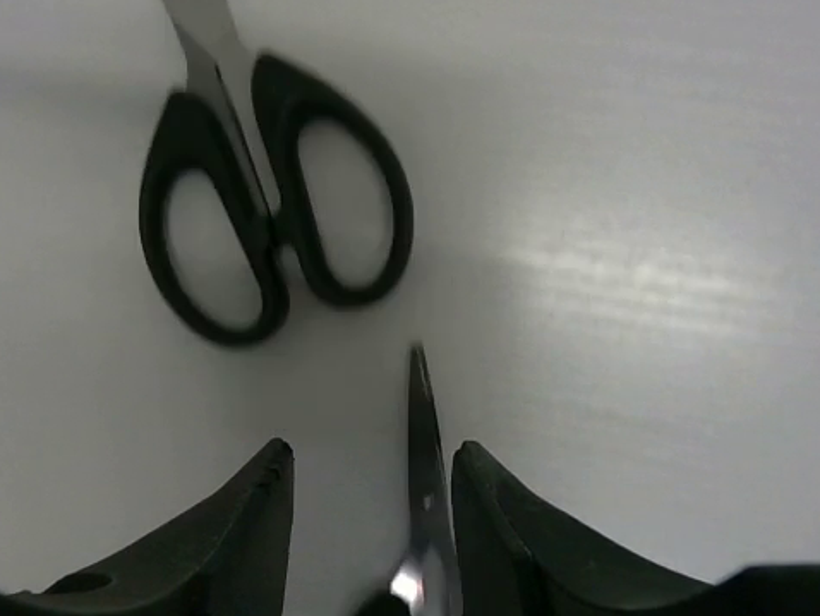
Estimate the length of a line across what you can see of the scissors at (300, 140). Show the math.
Real size ≈ 5.5 cm
Opposite edges: (153, 140), (386, 140)
Size in the image = 386 − 153 = 233 px
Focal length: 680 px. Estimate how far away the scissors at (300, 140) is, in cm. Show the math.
Distance from the camera = focal length × real size ÷ size in the image = 680 × 5.5 ÷ 233 = 16.1 cm
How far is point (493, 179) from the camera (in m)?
0.16
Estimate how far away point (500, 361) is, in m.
0.17
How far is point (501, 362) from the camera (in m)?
0.17
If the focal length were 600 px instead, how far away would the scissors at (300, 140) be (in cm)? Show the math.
Distance from the camera = focal length × real size ÷ size in the image = 600 × 5.5 ÷ 233 = 14.2 cm
